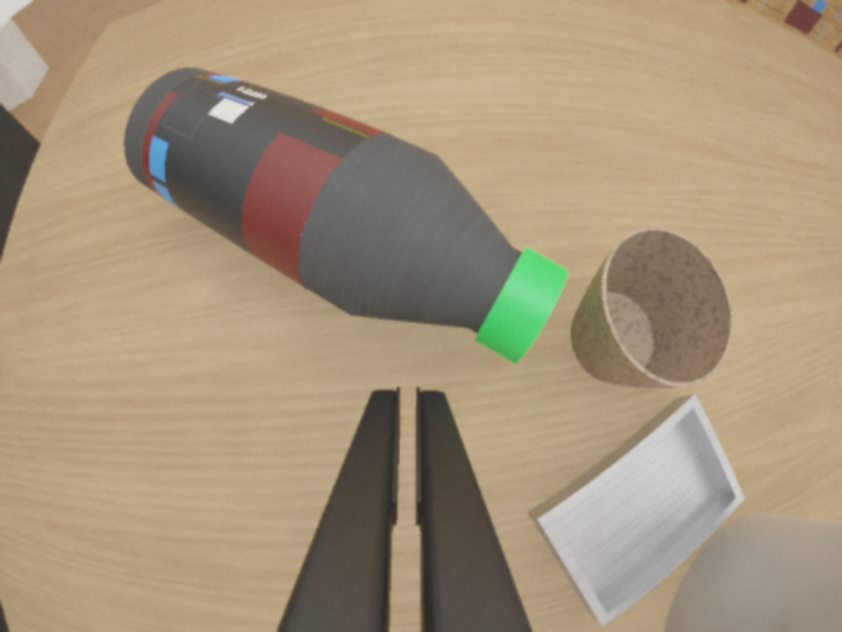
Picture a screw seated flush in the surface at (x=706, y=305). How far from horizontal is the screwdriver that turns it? 7°
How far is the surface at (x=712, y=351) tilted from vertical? 6°
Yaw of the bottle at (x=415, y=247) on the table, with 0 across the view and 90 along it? 31°
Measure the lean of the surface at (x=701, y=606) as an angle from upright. 0°
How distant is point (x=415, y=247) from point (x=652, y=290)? 0.089 metres
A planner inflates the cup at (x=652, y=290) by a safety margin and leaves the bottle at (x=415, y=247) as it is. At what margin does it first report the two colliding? 0.009 metres
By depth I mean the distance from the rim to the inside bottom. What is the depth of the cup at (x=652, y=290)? 0.038 metres
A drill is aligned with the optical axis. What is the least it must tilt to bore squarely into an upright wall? 73°
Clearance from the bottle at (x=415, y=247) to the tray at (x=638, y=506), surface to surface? 0.045 metres
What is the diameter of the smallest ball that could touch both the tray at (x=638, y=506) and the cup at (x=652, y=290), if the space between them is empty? 0.014 metres
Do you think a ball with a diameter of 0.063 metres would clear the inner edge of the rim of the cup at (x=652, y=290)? No
